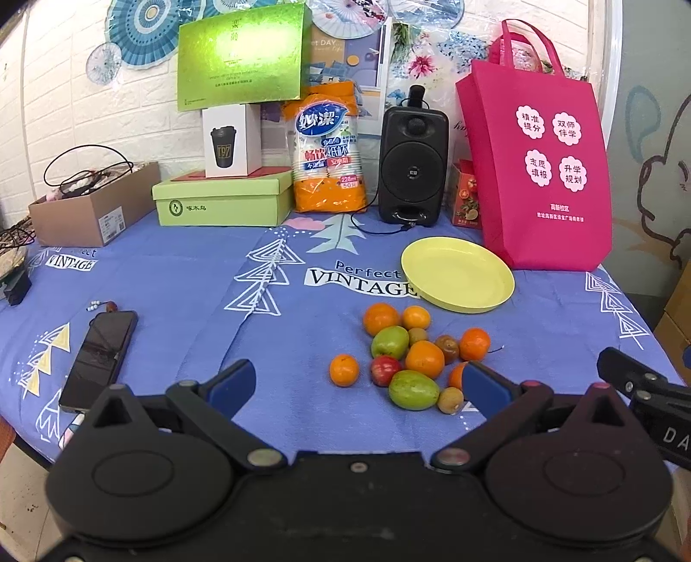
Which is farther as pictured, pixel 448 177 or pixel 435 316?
pixel 448 177

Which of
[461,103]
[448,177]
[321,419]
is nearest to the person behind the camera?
[321,419]

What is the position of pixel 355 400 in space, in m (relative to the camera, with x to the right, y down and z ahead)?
(-0.001, 0.114, 0.310)

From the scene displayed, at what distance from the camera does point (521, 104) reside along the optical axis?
1.645 feet

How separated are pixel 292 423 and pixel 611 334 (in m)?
0.481

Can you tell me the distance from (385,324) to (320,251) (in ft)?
0.685

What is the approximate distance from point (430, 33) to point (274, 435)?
74.2 cm

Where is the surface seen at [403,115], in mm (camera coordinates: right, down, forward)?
(84, -309, 525)

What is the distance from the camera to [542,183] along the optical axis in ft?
1.679

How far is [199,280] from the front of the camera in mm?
450

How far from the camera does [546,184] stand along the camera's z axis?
513 mm

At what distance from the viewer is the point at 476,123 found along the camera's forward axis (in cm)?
52.8

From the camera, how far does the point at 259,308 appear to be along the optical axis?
1.365 ft

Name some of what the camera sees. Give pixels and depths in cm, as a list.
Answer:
- red fruit (385, 370): 31.9 cm
- empty yellow plate (458, 273): 50.5 cm
- lone orange (344, 370): 31.5 cm
- pink tote bag (538, 156): 51.0 cm
- black speaker (413, 167): 56.6 cm
- phone (102, 357): 29.7 cm

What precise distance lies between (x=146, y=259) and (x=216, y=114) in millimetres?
309

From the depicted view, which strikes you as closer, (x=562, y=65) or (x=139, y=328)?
(x=139, y=328)

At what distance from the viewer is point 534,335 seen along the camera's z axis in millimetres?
396

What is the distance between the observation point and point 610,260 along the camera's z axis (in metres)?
0.778
